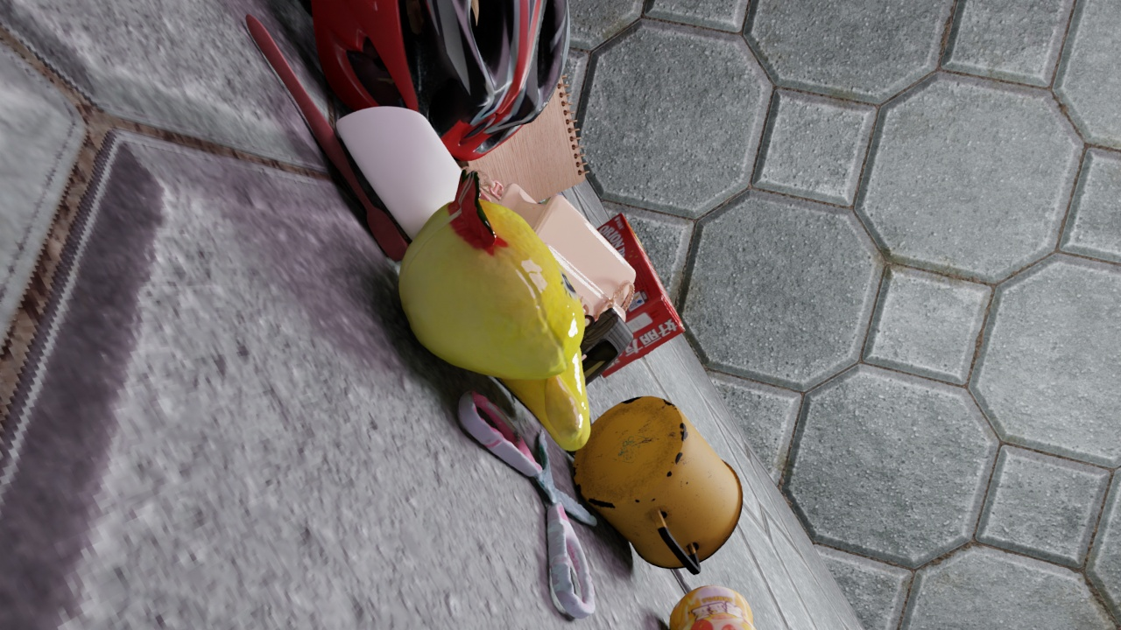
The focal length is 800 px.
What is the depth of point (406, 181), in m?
0.518
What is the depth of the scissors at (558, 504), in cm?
50.0
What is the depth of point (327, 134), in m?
0.504
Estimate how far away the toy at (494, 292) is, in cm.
49.4
